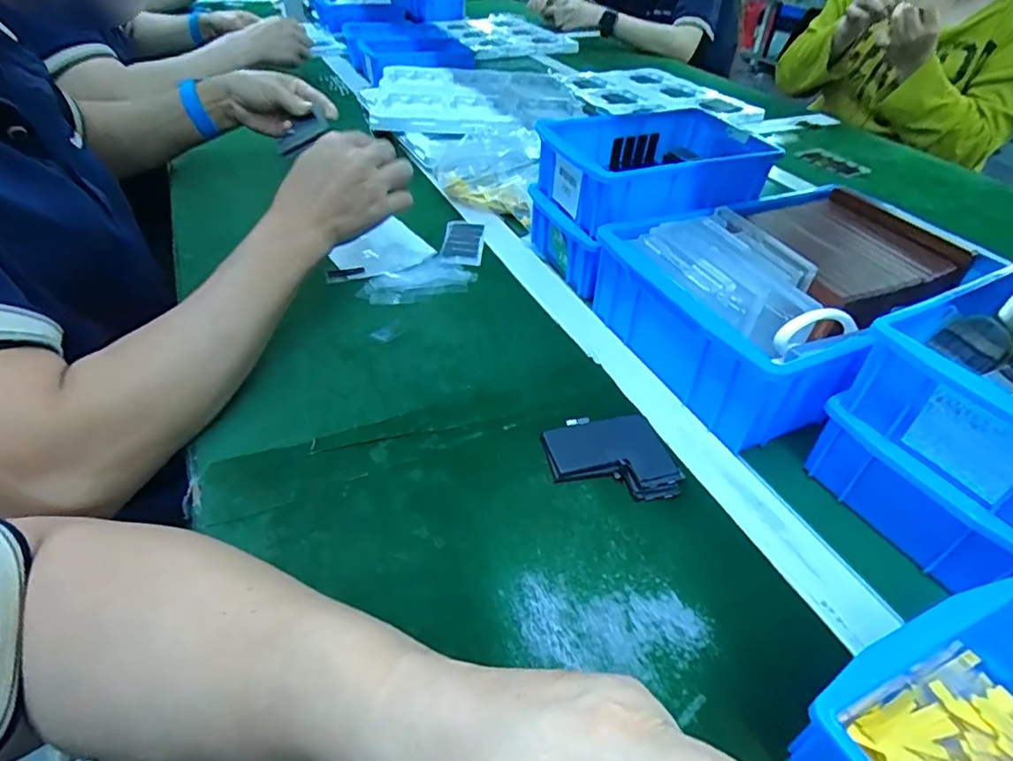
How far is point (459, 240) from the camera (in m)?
0.586
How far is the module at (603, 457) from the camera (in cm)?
36.8
